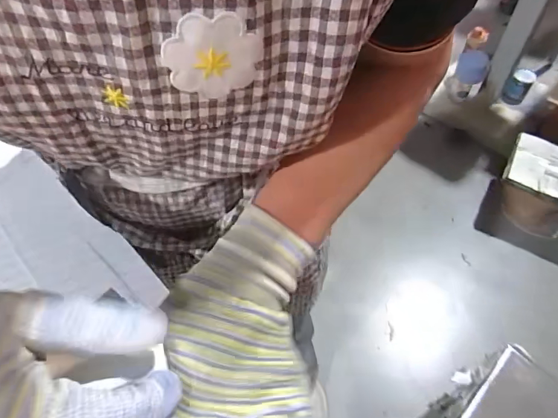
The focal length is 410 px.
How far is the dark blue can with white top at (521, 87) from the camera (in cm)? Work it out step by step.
Endpoints: (529, 69), (506, 104)
Physical span ~ 14.6 cm
Span in the image = sqrt((529 - 506)**2 + (104 - 69)**2) = 42 px
Depth = focal length * physical span / span in the image = 410 * 14.6 / 42 = 142.5 cm
